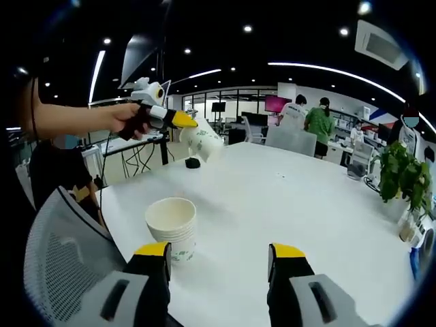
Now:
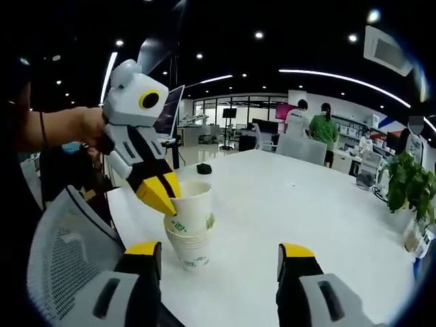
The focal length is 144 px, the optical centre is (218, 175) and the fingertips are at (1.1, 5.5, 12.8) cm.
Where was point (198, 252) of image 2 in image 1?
[179, 246]
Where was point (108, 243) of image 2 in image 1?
[101, 243]
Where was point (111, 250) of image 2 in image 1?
[104, 249]
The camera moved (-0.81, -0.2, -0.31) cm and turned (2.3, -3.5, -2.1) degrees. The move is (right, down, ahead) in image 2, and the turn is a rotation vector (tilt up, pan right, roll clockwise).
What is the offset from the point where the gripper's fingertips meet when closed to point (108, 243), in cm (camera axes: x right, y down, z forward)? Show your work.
Match in image 1: (101, 243)
Lens distortion: too large to triangulate
Depth ≈ 20.0 cm
Right of the camera ≈ -21.8 cm
Down from the camera ≈ 13.5 cm
From the fingertips = (right, down, depth) − fingertips = (-21.8, 13.5, 20.0) − (1.1, 5.5, 12.8) = (-22.9, 8.0, 7.2) cm
Would closing now pinch that exact spot? no
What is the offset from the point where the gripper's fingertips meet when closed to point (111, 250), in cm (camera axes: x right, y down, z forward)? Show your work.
Match in image 1: (104, 249)
Lens distortion: too large to triangulate
Depth ≈ 19.4 cm
Right of the camera ≈ -20.8 cm
Down from the camera ≈ 14.6 cm
From the fingertips = (right, down, depth) − fingertips = (-20.8, 14.6, 19.4) − (1.1, 5.5, 12.8) = (-21.9, 9.1, 6.6) cm
Would closing now pinch that exact spot? no
